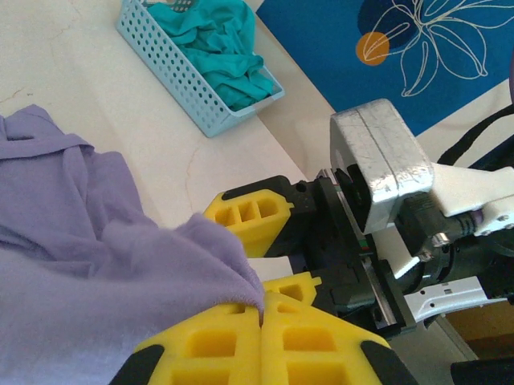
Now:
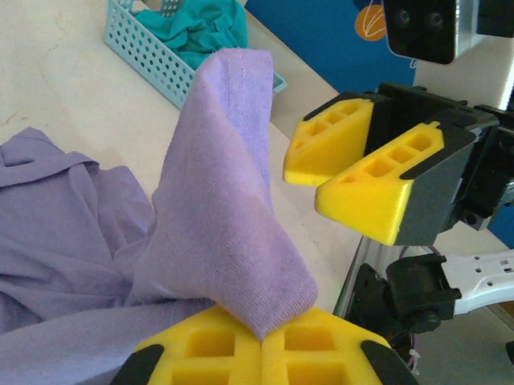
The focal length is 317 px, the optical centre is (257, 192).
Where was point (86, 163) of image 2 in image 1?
[82, 146]
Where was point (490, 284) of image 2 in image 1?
[432, 305]
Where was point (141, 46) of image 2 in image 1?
[150, 38]
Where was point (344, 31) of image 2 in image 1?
[345, 51]
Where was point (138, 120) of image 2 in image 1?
[137, 109]
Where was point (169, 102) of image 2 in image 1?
[171, 96]
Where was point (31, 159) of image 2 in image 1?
[31, 135]
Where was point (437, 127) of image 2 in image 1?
moved
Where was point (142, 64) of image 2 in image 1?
[149, 55]
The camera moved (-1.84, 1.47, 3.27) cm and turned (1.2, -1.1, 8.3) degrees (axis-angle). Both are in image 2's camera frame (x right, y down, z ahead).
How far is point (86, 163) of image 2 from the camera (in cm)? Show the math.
Match in image 1: (82, 146)
Lens distortion: small
Corrected for the turn = (82, 146) rotated by (-1.2, 1.1, -8.3) degrees = (86, 178)
Shift in y = 178 − 163 = 15 px
Pixels from centre = 178 − 192 = -14 px
Depth = (focal length × move down − pixels from centre × move ahead) / shift = (317 × 1.47 − (-14) × 3.27) / 15 = (465.99 − (-45.78)) / 15 = 511.77 / 15 = 34.1 cm
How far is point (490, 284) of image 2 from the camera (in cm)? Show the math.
Match in image 1: (432, 305)
Lens distortion: small
Corrected for the turn = (432, 305) rotated by (-1.2, 1.1, -8.3) degrees = (457, 286)
Shift in x = 457 − 490 = -33 px
Pixels from centre = 457 − 257 = 200 px
Depth = (focal length × move right − pixels from centre × move ahead) / shift = (317 × (-1.84) − 200 × 3.27) / (-33) = (-583.28 − 654) / (-33) = -1237.28 / (-33) = 37.5 cm
